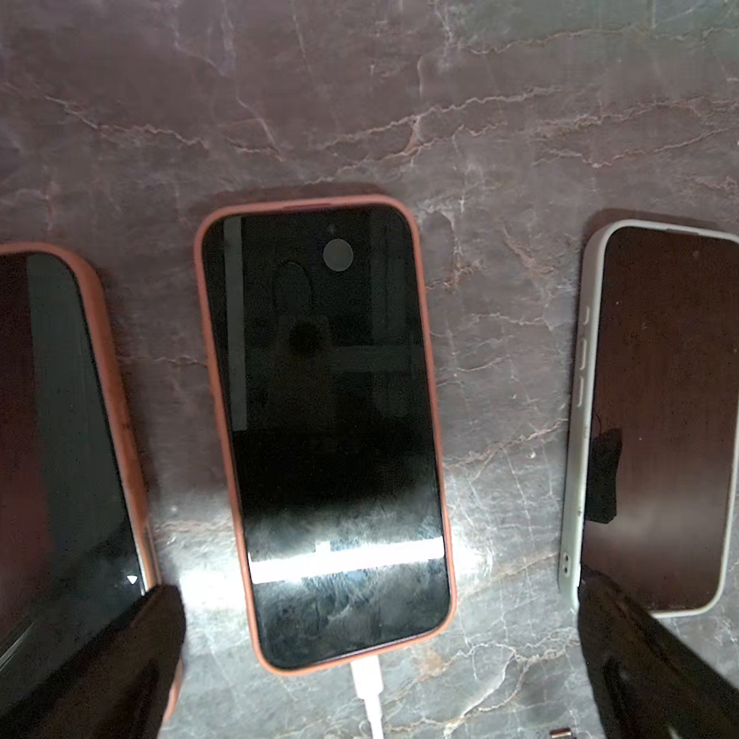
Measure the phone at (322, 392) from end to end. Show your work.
Physical size ≈ 15.2 cm
Opposite edges: (301, 201), (352, 657)
Size in the image = √((352 − 301)² + (657 − 201)²) = 459 px
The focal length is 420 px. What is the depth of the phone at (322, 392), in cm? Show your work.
Depth = focal length × physical size / size in the image = 420 × 15.2 / 459 = 13.9 cm
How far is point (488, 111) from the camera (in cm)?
16.0
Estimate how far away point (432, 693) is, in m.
0.164
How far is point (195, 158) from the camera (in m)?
0.140
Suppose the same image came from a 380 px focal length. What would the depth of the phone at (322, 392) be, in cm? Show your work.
Depth = focal length × physical size / size in the image = 380 × 15.2 / 459 = 12.6 cm
